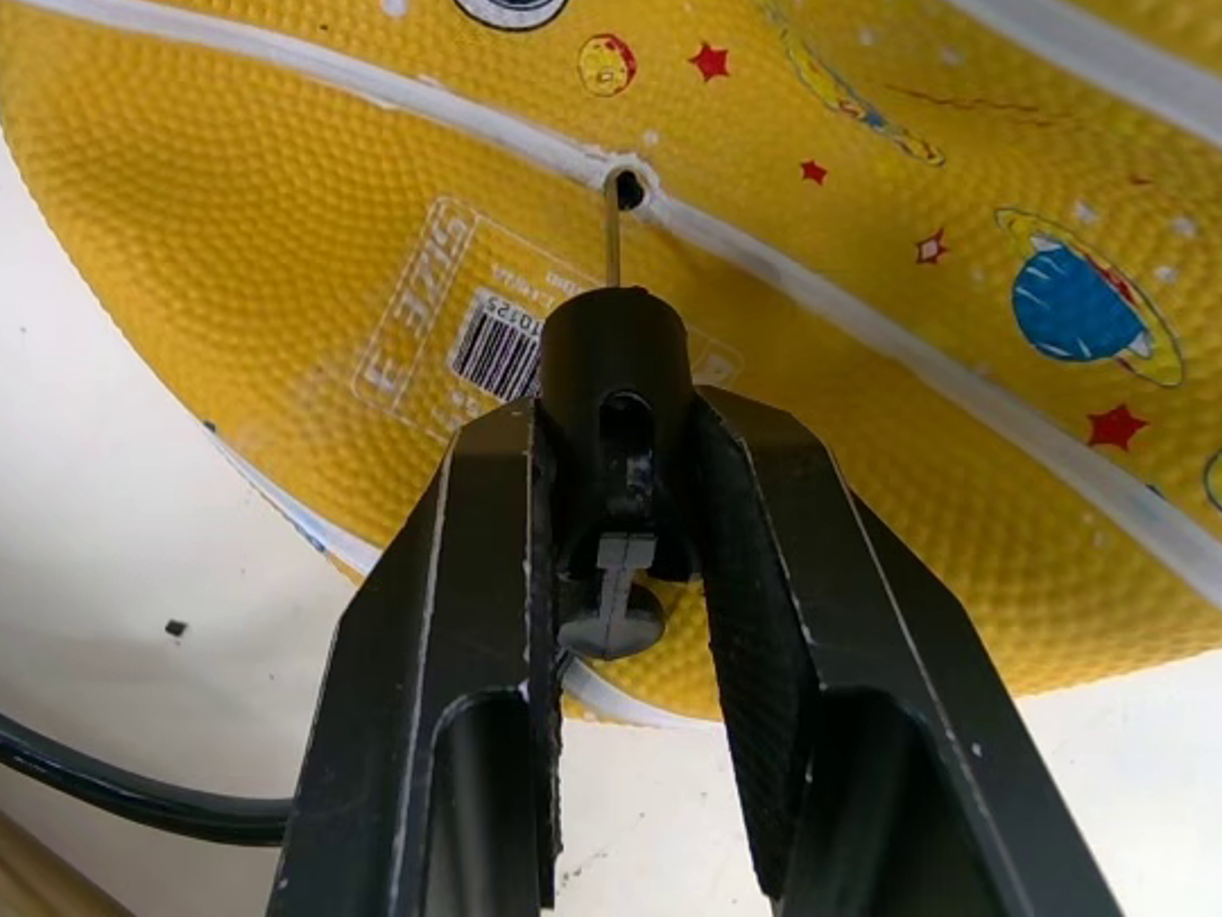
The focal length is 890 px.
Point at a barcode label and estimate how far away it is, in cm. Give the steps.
Position in the image: (498, 340)
Endpoints: (485, 390), (519, 309)
Span in the image = sqrt((519 - 485)^2 + (390 - 309)^2) = 88 px
Real span: about 1.2 cm
Depth = focal length * real span / span in the image = 890 * 1.2 / 88 = 12.1 cm
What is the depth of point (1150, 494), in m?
0.089
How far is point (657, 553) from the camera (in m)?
0.092
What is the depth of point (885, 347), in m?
0.107
